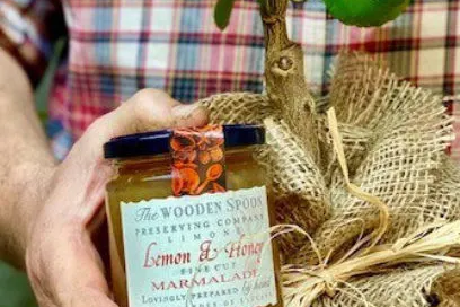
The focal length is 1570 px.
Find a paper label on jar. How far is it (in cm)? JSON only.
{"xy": [198, 255], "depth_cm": 70.1}
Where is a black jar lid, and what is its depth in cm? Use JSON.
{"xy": [165, 136], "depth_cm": 70.4}
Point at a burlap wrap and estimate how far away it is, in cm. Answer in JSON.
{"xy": [373, 301], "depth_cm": 74.8}
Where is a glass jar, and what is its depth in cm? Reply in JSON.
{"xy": [195, 237], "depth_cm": 70.1}
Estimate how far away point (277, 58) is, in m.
0.759
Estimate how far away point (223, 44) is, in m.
0.982
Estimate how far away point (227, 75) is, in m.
0.980
